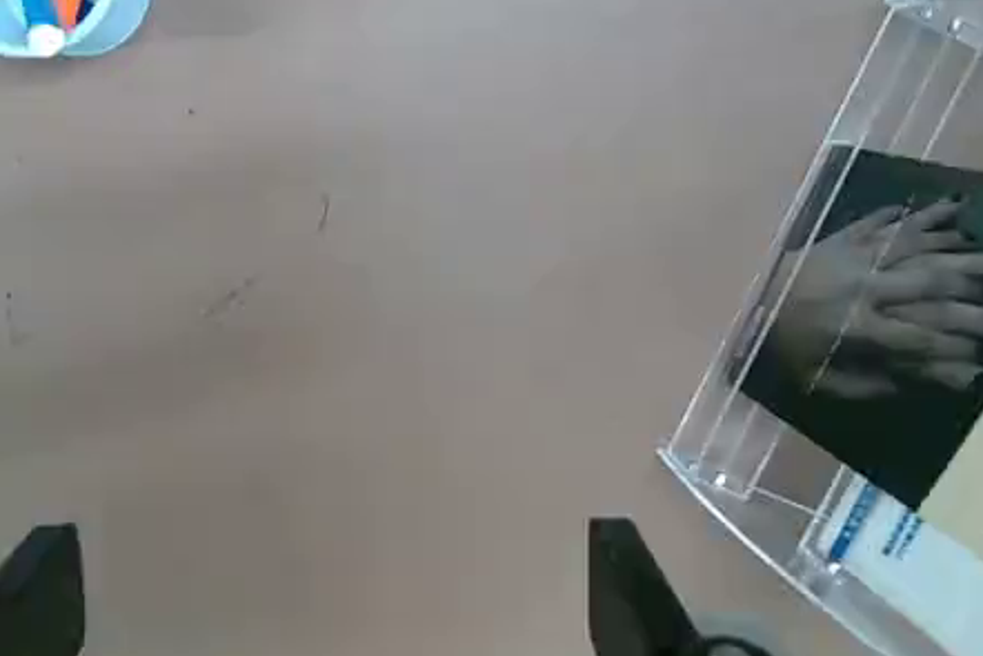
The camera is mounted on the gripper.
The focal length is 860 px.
Prompt: Tell me how far into the scene the book seen at (910,323) sits, measured from the camera.
(A) 13.9cm (B) 24.6cm (C) 76.5cm (D) 43.3cm
Response: (D)

Prompt: what sideways move puts the gripper in line with the book seen at (910,323)?
(A) right 27.1cm (B) left 27.1cm
Response: (A)

